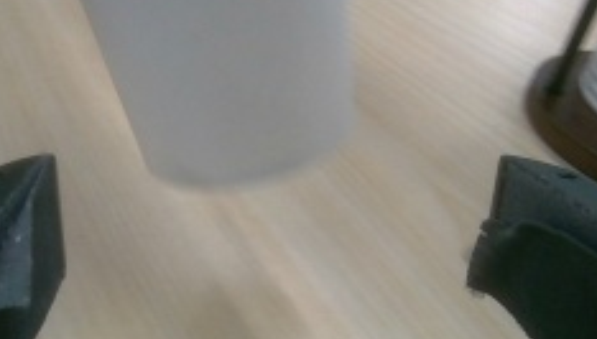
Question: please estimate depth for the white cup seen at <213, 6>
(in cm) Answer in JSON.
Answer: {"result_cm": 10.0}

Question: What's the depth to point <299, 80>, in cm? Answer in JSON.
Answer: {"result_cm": 11.5}

